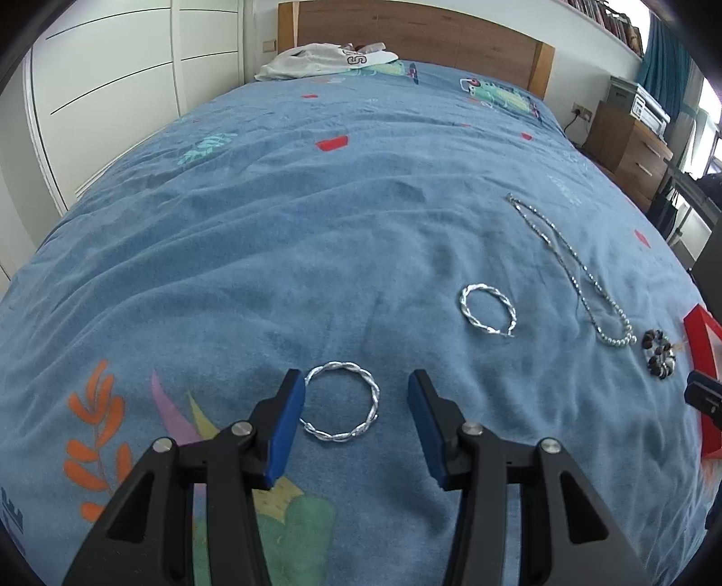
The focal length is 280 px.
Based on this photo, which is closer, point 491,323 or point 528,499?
point 528,499

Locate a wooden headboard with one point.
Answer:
[419, 32]

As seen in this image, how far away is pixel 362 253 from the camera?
0.171m

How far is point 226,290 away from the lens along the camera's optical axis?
0.144 m

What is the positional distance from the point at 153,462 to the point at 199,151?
377 millimetres

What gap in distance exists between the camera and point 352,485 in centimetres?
9.9

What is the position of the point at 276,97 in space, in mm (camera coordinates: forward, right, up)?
(515, -195, 500)

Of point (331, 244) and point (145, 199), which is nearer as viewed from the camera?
point (331, 244)

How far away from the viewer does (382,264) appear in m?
0.166

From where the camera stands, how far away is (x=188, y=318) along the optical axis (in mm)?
134

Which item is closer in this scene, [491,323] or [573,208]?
[491,323]

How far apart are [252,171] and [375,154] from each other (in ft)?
0.417

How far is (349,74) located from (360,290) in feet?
3.656

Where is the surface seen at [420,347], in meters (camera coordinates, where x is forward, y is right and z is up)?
(0.136, 0.032, -0.022)

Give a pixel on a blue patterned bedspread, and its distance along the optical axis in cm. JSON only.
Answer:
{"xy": [280, 235], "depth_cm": 17.5}

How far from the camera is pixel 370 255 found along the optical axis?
0.169m

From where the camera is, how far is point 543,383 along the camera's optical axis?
125mm

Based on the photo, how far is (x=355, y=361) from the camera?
5.13 inches

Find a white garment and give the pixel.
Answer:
[325, 61]

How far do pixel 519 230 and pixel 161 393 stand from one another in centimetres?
27.8
